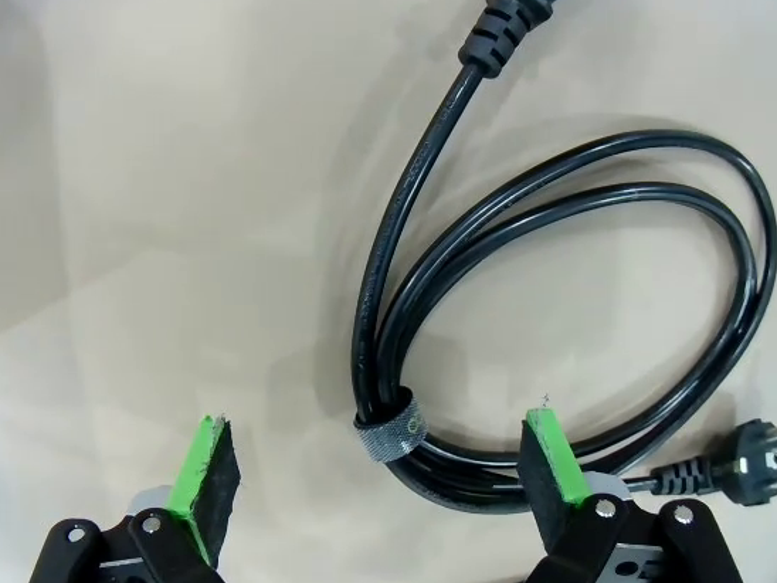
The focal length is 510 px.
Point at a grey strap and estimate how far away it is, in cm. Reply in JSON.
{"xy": [392, 436], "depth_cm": 14.4}
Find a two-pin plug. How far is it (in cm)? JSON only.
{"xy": [762, 460], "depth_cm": 15.3}
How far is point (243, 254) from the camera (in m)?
0.144
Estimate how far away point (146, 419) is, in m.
0.154
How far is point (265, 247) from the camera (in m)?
0.144
